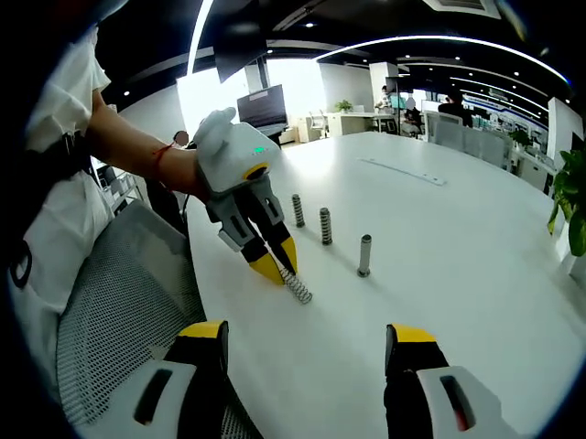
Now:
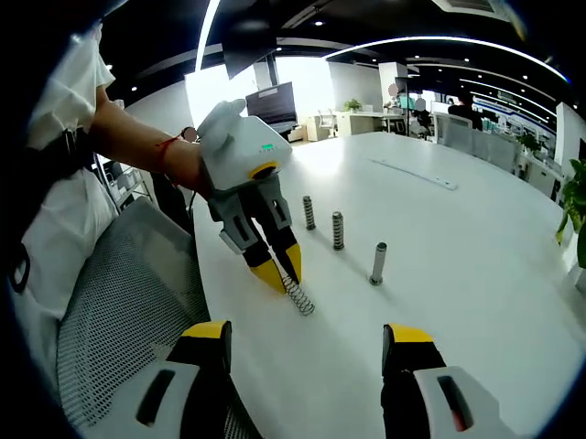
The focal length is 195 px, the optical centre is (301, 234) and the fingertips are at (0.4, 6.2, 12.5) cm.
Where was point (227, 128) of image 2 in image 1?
[221, 135]
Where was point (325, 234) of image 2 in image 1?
[314, 230]
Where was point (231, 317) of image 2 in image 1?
[228, 316]
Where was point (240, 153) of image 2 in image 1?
[234, 156]
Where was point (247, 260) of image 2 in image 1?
[245, 255]
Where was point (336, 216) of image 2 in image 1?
[323, 212]
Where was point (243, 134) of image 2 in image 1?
[235, 139]
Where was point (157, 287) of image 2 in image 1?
[153, 287]
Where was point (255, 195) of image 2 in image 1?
[249, 194]
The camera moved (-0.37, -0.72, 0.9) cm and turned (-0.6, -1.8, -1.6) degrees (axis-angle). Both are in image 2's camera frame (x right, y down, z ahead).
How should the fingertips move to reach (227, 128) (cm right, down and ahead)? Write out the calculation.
Match in image 1: (221, 135)
Lens distortion: too large to triangulate
Depth ≈ 12.5 cm
Right of the camera ≈ -5.7 cm
Down from the camera ≈ -8.1 cm
Offset = (right, down, depth) - fingertips = (-5.7, -8.1, 12.5) - (0.4, 6.2, 12.5) = (-6.1, -14.3, 0.0) cm
Is that point where the fingertips would close? no
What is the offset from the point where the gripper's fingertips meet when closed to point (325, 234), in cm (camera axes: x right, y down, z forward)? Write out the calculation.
Match in image 1: (314, 230)
Lens distortion: small
Without the rotation = (314, 230) rotated by (0.6, 1.8, 1.6) degrees = (320, 228)
Parallax in y = 228 - 234 = -6 px, too small to triangulate
Depth ≈ 31.3 cm
Right of the camera = (x - centre x) · depth / focal length = (325 - 301) · 31.3 / 195 = 3.9 cm
Down from the camera = (y - centre y) · depth / focal length = (234 - 234) · 31.3 / 195 = 0.0 cm
Offset = (right, down, depth) - fingertips = (3.9, 0.0, 31.3) - (0.4, 6.2, 12.5) = (3.5, -6.2, 18.8) cm
Is that point where the fingertips would close? no
